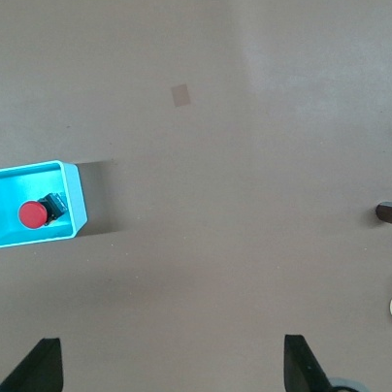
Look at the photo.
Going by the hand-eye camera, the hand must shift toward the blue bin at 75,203 up.
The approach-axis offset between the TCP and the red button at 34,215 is 34.6 cm.
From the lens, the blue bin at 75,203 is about 53.9 cm away.
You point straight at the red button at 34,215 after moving 21.3 cm left and 1.6 cm up.
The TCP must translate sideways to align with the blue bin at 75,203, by 16.8 cm left.
